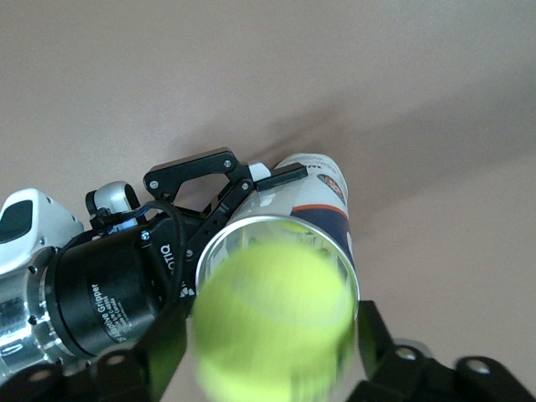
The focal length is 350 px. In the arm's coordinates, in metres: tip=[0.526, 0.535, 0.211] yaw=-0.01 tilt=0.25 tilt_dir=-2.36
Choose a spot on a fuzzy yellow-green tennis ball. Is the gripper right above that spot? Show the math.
Fuzzy yellow-green tennis ball: at (275, 318)
Going straight down, the gripper lands at: (271, 312)
Error right in the image ≈ 0.007 m
Error up in the image ≈ 0.016 m
Image right, in the arm's axes = (cos(yaw), sin(yaw)) = (cos(-0.01), sin(-0.01)) = (1.000, -0.010)
Image up, in the arm's axes = (-sin(yaw), cos(yaw)) = (0.010, 1.000)
Move = error right × image right + error up × image up = 0.007 × (1.000, -0.010) + 0.016 × (0.010, 1.000) = (0.007, 0.016) m
New position = tip + move = (0.526, 0.535) + (0.007, 0.016) = (0.533, 0.551) m
Distance to move = √(0.007² + 0.016²) = 0.017 m
Lined up (within 0.02 m)? 0.017 < 0.02, so yes
